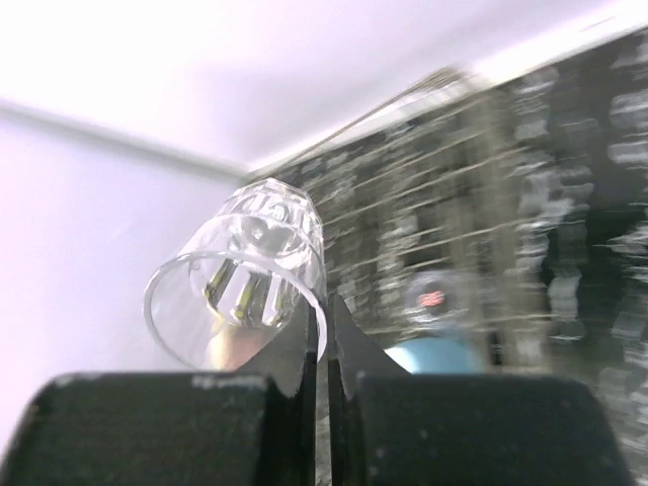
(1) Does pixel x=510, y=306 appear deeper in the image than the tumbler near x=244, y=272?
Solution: Yes
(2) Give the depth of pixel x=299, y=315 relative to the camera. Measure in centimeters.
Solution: 11.6 centimeters
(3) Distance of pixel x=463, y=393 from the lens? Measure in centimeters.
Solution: 3.3 centimeters
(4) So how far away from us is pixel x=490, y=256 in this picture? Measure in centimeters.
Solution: 51.4 centimeters
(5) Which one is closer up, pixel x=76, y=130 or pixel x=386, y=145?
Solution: Pixel x=386, y=145
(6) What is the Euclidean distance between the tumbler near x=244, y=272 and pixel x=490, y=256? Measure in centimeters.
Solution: 42.8 centimeters
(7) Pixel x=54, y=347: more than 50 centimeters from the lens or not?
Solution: Yes
